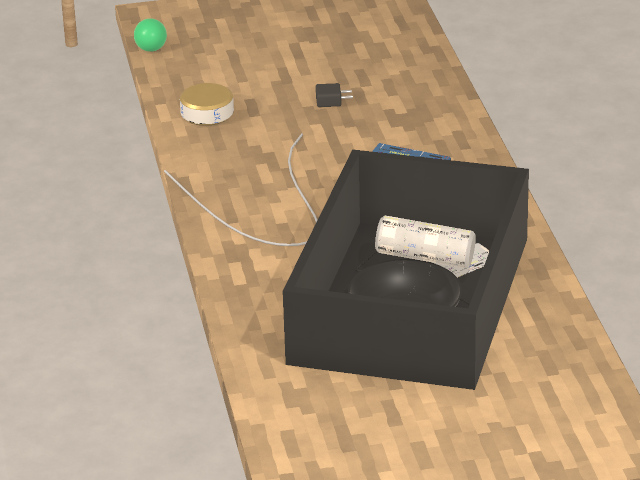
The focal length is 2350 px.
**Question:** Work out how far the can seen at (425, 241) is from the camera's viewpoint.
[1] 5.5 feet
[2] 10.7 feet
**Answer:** [2]

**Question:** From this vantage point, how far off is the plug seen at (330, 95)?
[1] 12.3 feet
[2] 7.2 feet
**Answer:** [1]

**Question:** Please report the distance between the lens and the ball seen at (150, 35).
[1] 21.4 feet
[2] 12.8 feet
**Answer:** [2]

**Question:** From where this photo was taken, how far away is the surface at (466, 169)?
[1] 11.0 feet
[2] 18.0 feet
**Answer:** [1]

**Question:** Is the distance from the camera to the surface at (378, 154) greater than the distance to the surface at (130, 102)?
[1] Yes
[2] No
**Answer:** [2]

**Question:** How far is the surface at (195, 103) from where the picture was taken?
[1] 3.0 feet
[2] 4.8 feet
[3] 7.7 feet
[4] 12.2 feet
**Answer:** [4]

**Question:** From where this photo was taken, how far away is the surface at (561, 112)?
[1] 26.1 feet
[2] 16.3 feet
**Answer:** [2]

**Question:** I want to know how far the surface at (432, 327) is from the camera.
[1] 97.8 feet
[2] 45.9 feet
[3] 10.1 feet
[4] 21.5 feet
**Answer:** [3]

